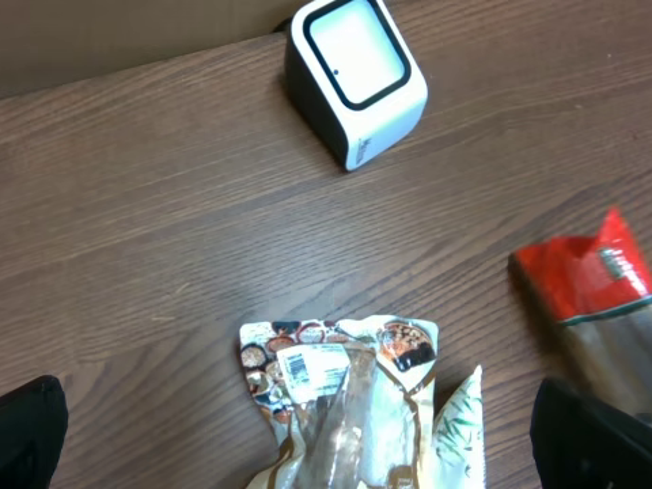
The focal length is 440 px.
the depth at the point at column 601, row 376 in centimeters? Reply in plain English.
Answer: From where the picture was taken, the point at column 601, row 376 is about 36.7 cm away.
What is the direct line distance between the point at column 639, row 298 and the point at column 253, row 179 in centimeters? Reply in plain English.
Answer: As the crow flies, the point at column 639, row 298 to the point at column 253, row 179 is 33.2 cm.
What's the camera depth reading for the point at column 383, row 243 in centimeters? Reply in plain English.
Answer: From where the picture was taken, the point at column 383, row 243 is about 39.6 cm away.
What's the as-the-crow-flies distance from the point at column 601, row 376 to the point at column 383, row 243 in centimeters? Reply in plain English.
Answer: Going straight from the point at column 601, row 376 to the point at column 383, row 243 covers 20.2 cm.
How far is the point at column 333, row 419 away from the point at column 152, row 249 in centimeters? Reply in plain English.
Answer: A straight line from the point at column 333, row 419 to the point at column 152, row 249 would be 19.8 cm long.
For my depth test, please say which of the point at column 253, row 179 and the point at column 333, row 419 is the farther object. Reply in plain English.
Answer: In this photo, of the point at column 253, row 179 and the point at column 333, row 419, the more distant one is the point at column 253, row 179.
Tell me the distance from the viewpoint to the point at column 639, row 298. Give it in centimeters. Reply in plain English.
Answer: The distance between the lens and the point at column 639, row 298 is 37.0 cm.
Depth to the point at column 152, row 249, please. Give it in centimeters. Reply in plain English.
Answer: The range from the camera to the point at column 152, row 249 is 36.1 cm.
